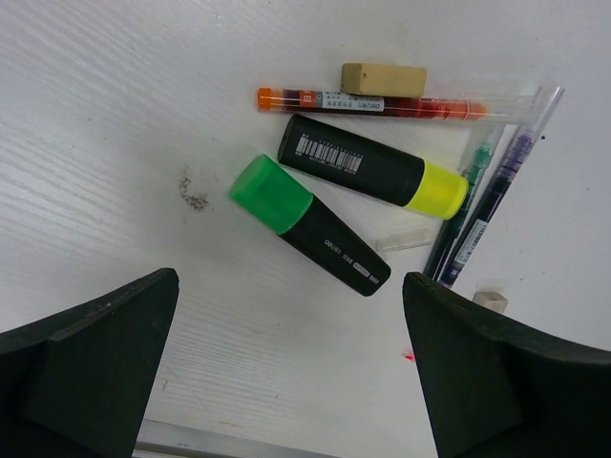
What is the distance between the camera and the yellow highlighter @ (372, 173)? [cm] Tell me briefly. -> The yellow highlighter @ (372, 173) sits 18.4 centimeters from the camera.
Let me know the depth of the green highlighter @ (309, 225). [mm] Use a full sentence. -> From the lens, the green highlighter @ (309, 225) is about 184 millimeters away.
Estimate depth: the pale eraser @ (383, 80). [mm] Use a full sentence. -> In camera coordinates, the pale eraser @ (383, 80) has a depth of 160 millimeters.
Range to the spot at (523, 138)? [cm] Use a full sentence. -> The camera is separated from the spot at (523, 138) by 21.3 centimeters.
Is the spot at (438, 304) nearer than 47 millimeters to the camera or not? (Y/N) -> N
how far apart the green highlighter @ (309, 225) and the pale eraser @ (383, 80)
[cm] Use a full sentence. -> A straight line from the green highlighter @ (309, 225) to the pale eraser @ (383, 80) would be 7.3 centimeters long.
